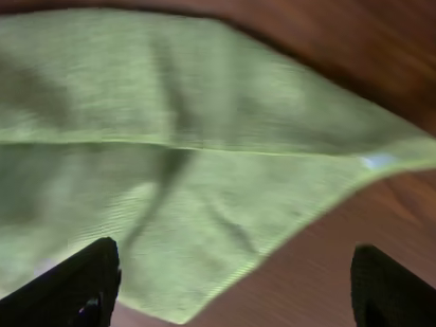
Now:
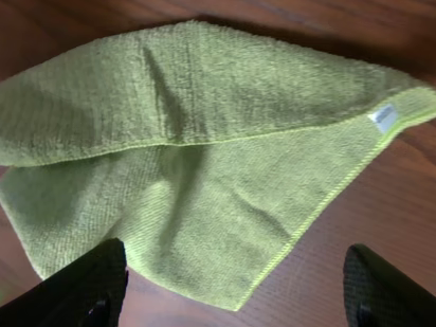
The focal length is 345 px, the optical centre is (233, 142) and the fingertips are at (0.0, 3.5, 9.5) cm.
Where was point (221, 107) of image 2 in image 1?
[232, 116]
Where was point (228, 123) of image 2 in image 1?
[237, 134]
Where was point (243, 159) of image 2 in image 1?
[228, 170]
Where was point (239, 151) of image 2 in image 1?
[226, 162]
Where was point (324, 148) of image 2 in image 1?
[310, 173]
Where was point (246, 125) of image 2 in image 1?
[255, 140]
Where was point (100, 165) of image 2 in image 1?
[70, 154]
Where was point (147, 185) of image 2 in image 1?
[121, 184]
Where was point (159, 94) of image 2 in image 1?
[165, 89]
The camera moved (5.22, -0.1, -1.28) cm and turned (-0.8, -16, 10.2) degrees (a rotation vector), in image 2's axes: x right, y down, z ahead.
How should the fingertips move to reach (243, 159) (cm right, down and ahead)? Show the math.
In image 1: (228, 170)
Lens distortion: small
Without the rotation = (228, 170) rotated by (0.8, 16, -10.2) degrees = (331, 158)
Parallax in x = 331 - 243 = 88 px
Pixels from centre = 331 - 233 = 98 px
Depth = (focal length * move right - pixels from centre * move ahead) / parallax = (345 * 5.22 - 98 * (-1.28)) / 88 = (1800.9 - (-125.44)) / 88 = 1926.34 / 88 = 21.9 cm
Right of the camera = (x - centre x) * depth / focal length = (243 - 233) * 21.9 / 345 = 0.6 cm
Down from the camera = (y - centre y) * depth / focal length = (159 - 142) * 21.9 / 345 = 1.1 cm
Offset = (right, down, depth) - fingertips = (0.6, 1.1, 21.9) - (0.0, 3.5, 9.5) = (0.6, -2.4, 12.4) cm
Between the fingers? no
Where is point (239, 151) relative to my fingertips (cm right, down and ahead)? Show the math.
In image 1: (226, 162)
Lens distortion: small
Without the rotation = (226, 162) rotated by (0.8, 16, -10.2) degrees = (327, 150)
Parallax in x = 327 - 239 = 88 px
Pixels from centre = 327 - 233 = 94 px
Depth = (focal length * move right - pixels from centre * move ahead) / parallax = (345 * 5.22 - 94 * (-1.28)) / 88 = (1800.9 - (-120.32)) / 88 = 1921.22 / 88 = 21.8 cm
Right of the camera = (x - centre x) * depth / focal length = (239 - 233) * 21.8 / 345 = 0.4 cm
Down from the camera = (y - centre y) * depth / focal length = (151 - 142) * 21.8 / 345 = 0.6 cm
Offset = (right, down, depth) - fingertips = (0.4, 0.6, 21.8) - (0.0, 3.5, 9.5) = (0.4, -2.9, 12.3) cm
Between the fingers? no
